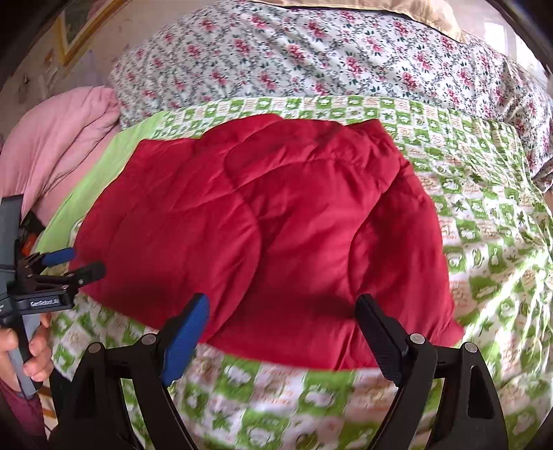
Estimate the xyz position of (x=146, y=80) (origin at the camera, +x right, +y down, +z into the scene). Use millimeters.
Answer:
(-449, -524, 456)

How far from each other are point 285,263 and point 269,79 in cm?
54.0

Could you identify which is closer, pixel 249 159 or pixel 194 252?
pixel 194 252

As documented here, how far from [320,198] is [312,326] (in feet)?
0.306

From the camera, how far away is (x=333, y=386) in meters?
0.134

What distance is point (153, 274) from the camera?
14.8 centimetres

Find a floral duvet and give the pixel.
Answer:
[311,52]

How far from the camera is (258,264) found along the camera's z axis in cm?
14.0

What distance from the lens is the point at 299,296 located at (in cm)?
12.3

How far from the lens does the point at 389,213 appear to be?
15.3cm

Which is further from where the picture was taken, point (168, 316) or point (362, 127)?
point (362, 127)

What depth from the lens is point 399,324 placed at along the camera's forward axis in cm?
7.5

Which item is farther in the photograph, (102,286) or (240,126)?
(240,126)

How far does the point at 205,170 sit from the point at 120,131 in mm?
834

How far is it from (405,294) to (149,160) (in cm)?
37.3

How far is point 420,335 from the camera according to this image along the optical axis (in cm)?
6.6

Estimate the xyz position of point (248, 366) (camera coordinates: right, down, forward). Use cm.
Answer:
(-2.8, 11.3, 16.0)

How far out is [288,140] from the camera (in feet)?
0.706
